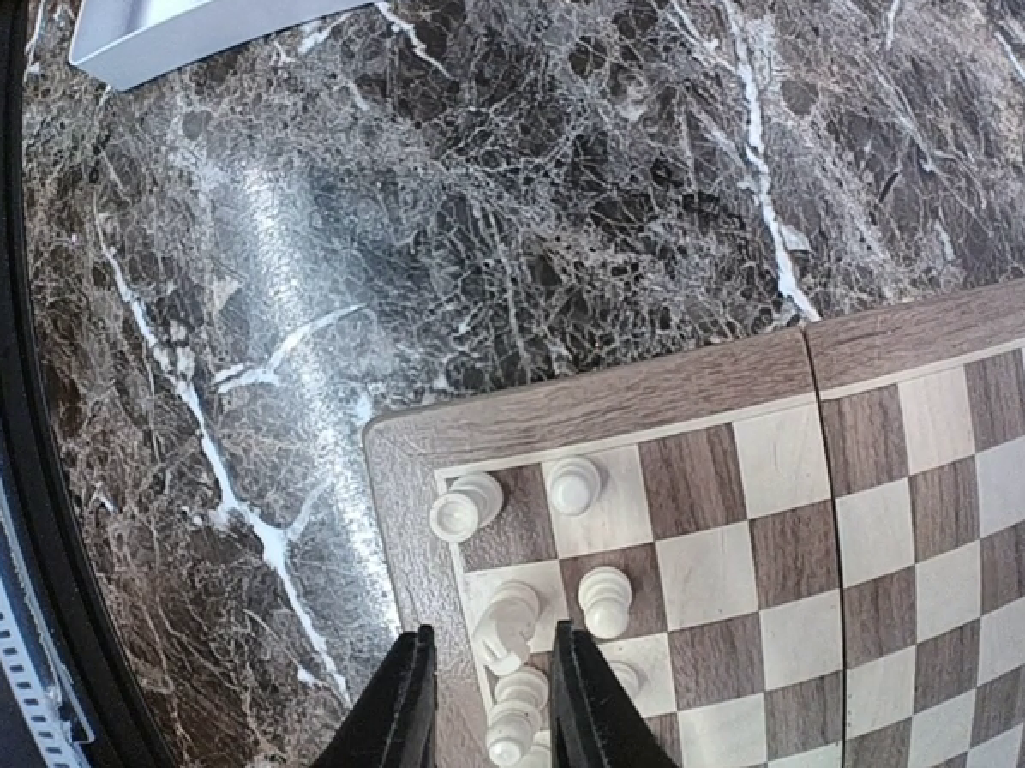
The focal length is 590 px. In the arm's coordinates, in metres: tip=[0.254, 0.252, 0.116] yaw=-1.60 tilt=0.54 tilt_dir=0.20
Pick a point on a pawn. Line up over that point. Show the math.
Pawn: pixel (604, 595)
Going straight down, the gripper lands at: (529, 548)
Gap right in the picture ≈ 0.022 m
Gap up in the picture ≈ -0.011 m
Picture right, in the arm's axes = (cos(yaw), sin(yaw)) = (cos(-1.60), sin(-1.60)) = (-0.029, -1.000)
Picture up, in the arm's axes = (-sin(yaw), cos(yaw)) = (1.000, -0.029)
Move = gap right · picture right + gap up · picture up = 0.022 · (-0.029, -1.000) + (-0.011) · (1.000, -0.029) = (-0.012, -0.022) m
Goal = tip + move = (0.254, 0.252) + (-0.012, -0.022) = (0.242, 0.230) m
Length of the move = √((-0.012)² + (-0.022)²) = 0.025 m
Lined up before moving (within 0.02 m)? 0.025 ≥ 0.02, so no
